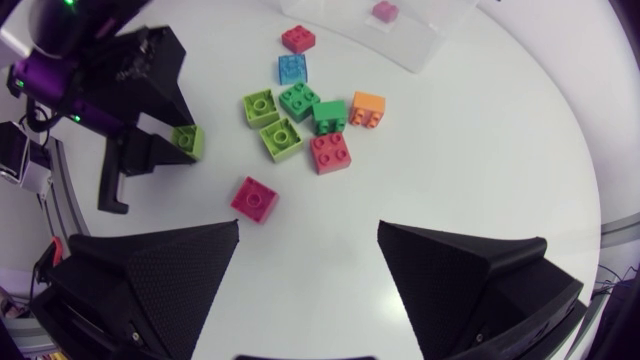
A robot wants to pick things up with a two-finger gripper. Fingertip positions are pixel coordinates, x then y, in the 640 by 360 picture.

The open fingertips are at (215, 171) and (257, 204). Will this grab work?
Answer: No

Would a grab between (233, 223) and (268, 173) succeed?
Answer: Yes

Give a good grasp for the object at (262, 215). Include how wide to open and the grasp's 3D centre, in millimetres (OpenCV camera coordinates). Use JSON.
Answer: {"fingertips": [[234, 187], [282, 217]], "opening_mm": 56, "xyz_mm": [-50, 32, 208]}

